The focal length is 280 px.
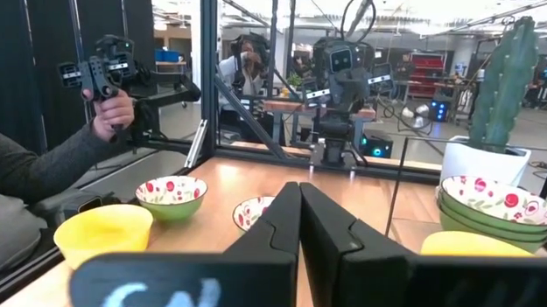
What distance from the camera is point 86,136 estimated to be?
627mm

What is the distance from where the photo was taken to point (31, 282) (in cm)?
36.9

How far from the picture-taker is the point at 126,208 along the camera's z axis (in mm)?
481

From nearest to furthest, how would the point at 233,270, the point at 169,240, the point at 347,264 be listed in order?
the point at 233,270 < the point at 347,264 < the point at 169,240

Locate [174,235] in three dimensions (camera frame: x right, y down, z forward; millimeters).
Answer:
(-173, 144, 500)

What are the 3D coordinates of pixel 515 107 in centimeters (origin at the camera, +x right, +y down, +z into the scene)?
(47.2, -9.1, 56.4)

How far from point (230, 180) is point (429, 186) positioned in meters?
0.531

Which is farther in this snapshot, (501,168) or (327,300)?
(501,168)

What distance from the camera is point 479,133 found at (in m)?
0.605

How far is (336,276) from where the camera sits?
2.59 inches

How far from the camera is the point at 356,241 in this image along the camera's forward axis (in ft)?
0.215

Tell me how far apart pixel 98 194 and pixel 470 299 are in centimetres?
58.3

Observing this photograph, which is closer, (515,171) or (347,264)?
(347,264)

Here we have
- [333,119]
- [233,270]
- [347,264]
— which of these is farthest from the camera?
[333,119]

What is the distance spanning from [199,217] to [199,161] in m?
0.383

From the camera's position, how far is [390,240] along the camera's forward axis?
0.218ft

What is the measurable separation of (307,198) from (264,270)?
0.191 ft

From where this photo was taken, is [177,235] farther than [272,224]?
Yes

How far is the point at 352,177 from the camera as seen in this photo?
819 mm

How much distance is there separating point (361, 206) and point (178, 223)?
0.395m

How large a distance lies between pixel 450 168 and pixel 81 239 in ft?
2.334

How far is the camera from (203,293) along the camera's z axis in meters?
0.037

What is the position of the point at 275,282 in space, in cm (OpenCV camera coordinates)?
(0.0, 1.6, 3.6)
